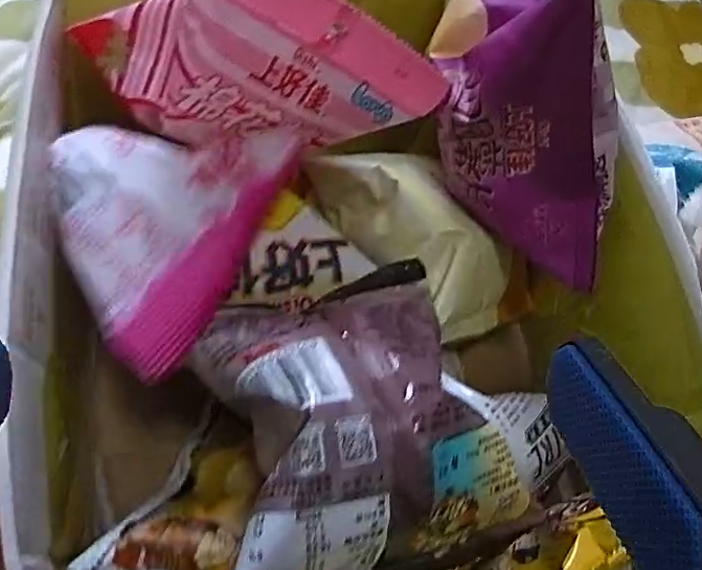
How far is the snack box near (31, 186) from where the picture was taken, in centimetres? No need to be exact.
Around 20 centimeters.
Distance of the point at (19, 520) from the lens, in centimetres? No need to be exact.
Depth: 16 centimeters.
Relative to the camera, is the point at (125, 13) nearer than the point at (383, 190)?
Yes.
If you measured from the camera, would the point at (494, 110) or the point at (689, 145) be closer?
Closer: the point at (494, 110)
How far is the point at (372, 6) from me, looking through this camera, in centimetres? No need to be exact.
Roughly 30 centimeters.
